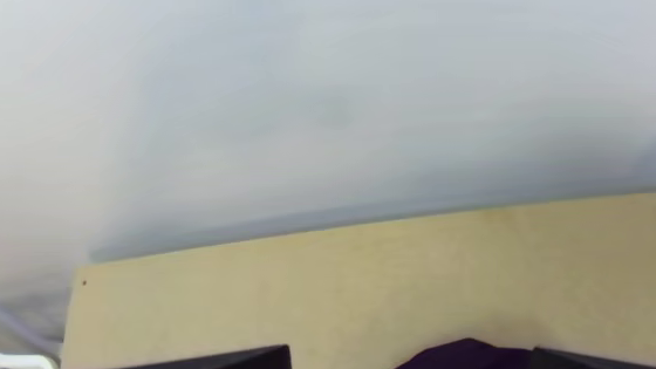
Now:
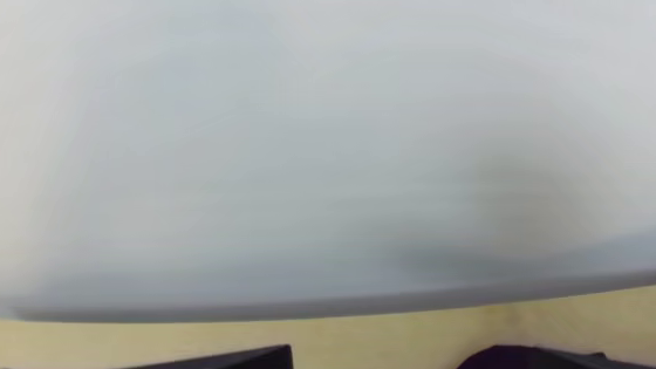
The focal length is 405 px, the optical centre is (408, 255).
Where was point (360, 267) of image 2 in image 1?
[393, 190]
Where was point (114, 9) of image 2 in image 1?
[208, 28]
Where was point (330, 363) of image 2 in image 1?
[374, 254]
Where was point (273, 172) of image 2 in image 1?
[324, 122]
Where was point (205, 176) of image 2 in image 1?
[277, 129]
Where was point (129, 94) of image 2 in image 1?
[222, 79]
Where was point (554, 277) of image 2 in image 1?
[553, 193]
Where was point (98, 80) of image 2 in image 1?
[200, 72]
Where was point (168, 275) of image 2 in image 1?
[249, 209]
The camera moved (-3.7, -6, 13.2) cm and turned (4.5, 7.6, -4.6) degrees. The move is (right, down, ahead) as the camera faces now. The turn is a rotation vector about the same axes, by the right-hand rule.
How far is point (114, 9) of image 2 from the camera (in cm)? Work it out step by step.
Same point in image 1: (208, 28)
Lens distortion: too large to triangulate
Depth by eye: about 14.8 cm
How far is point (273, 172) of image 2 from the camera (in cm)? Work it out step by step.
Same point in image 1: (324, 122)
Lens distortion: too large to triangulate
Depth by eye: about 27.8 cm
